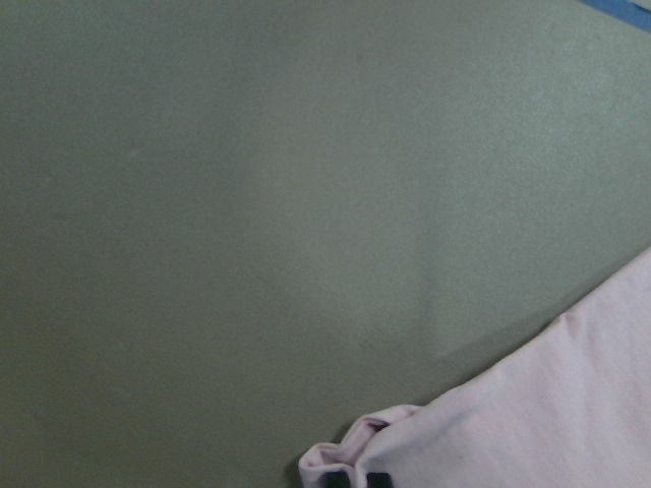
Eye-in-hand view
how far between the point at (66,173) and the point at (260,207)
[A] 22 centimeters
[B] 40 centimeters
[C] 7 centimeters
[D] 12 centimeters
C
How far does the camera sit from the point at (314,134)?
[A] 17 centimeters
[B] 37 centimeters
A
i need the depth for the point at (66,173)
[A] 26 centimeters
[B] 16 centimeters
B
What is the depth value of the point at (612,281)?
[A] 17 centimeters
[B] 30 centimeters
A
